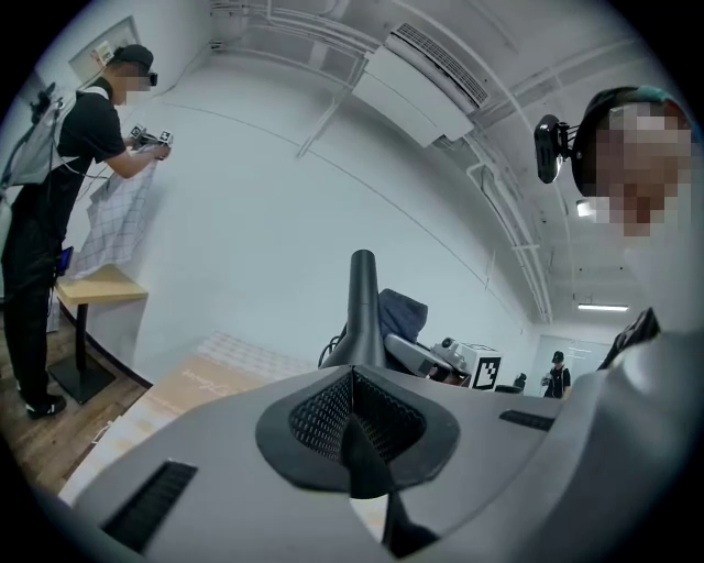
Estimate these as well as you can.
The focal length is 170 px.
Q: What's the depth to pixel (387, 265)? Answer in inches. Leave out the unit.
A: 51.6
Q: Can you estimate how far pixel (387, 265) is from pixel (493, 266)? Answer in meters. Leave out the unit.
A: 1.970
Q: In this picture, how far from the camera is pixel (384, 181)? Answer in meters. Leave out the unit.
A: 1.327
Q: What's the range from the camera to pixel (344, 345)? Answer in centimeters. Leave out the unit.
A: 17.3
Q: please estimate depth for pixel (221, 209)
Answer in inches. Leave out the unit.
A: 34.2
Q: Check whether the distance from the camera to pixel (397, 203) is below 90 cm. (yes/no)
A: No
